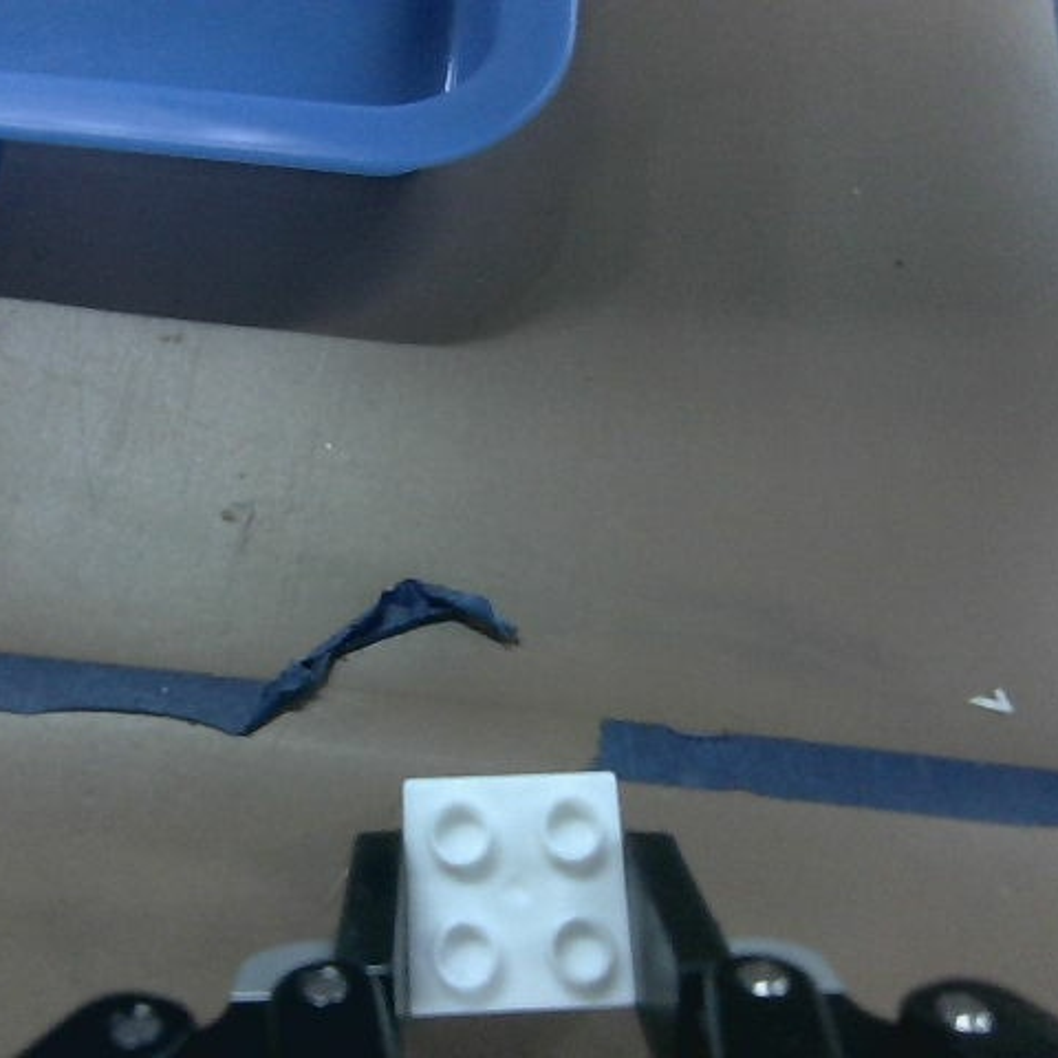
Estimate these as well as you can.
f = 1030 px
Q: Suppose you stand behind the camera facing the same way. Which shoulder, left or right, is the blue tray at (x=349, y=87) farther from?
A: Right.
Q: If the camera rolled a half turn around its lens axis, which side of the image would the blue tray at (x=349, y=87) be on, left or right?
A: Right.
